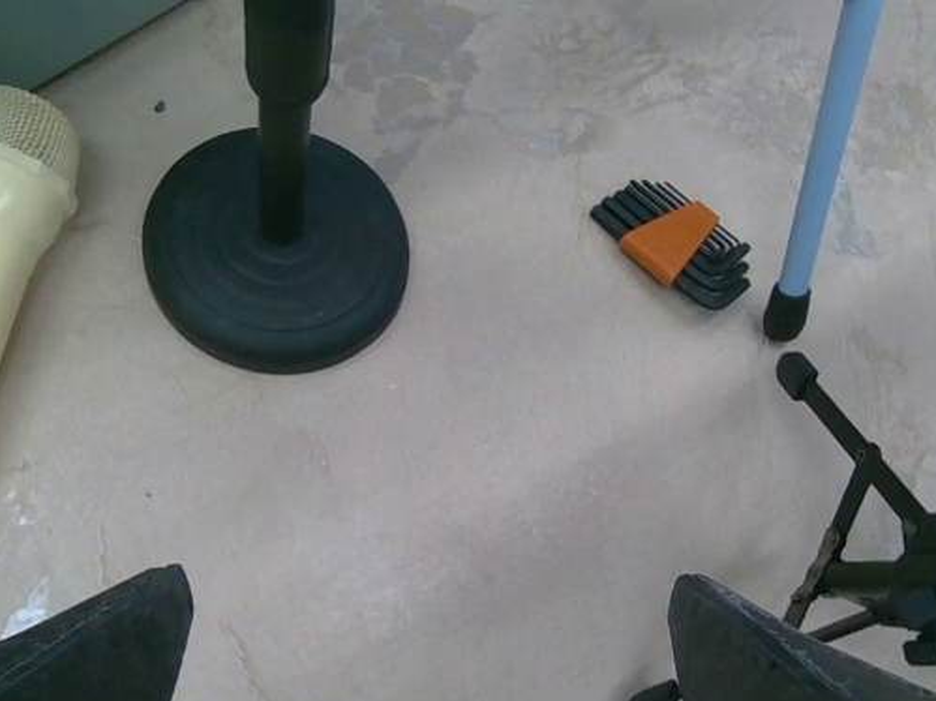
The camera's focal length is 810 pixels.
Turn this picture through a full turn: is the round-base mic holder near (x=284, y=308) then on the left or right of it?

left

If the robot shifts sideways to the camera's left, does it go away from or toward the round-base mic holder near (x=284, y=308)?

toward

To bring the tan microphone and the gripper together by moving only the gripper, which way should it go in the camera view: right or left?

left

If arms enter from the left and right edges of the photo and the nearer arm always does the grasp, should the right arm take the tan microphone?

no

